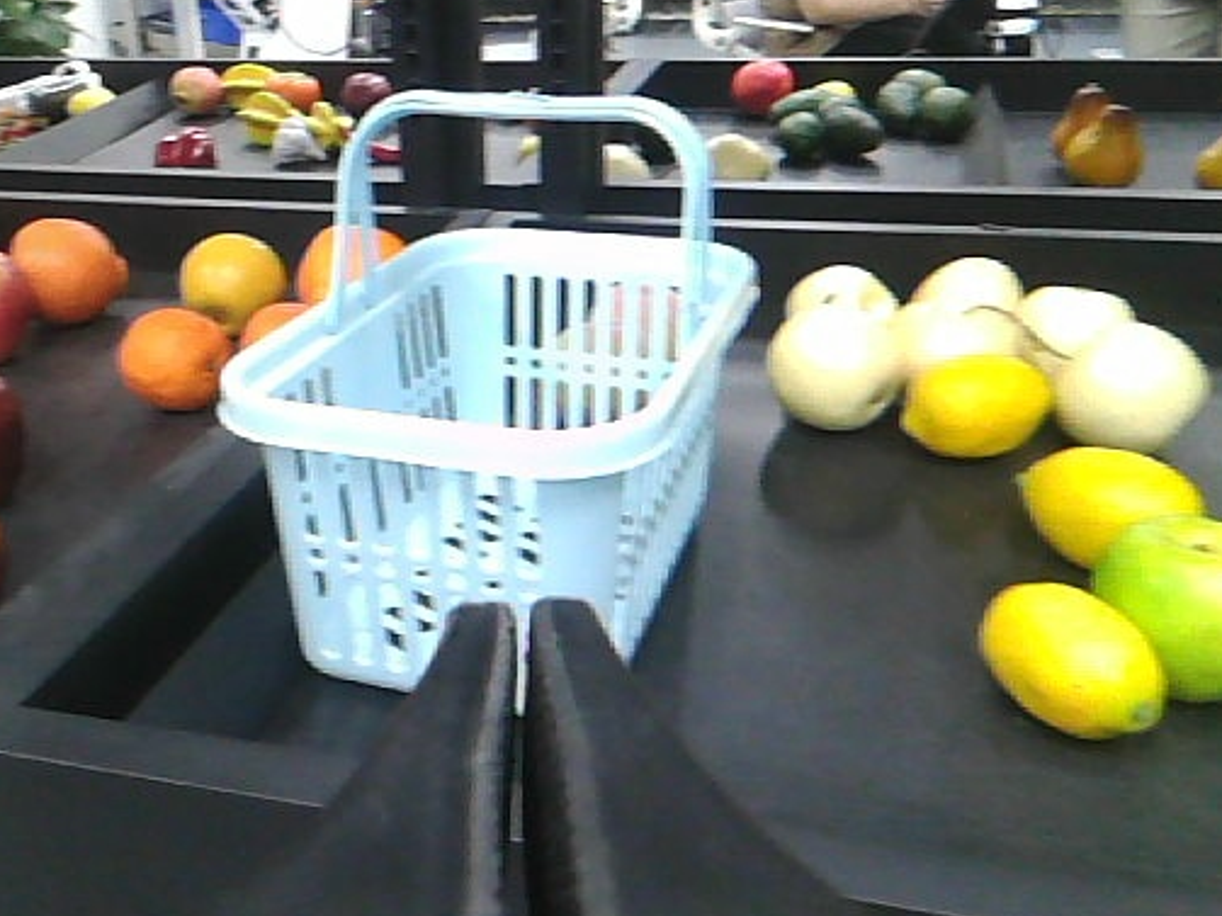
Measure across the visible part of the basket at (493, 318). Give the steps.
Actual size ~ 27.5 cm
Opposite edges: (400, 687), (549, 98)
Size in pixels = sqrt((549 - 400)**2 + (687 - 98)**2) = 608 px
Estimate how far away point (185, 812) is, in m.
0.41
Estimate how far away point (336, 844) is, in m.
0.07
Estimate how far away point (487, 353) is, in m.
0.73
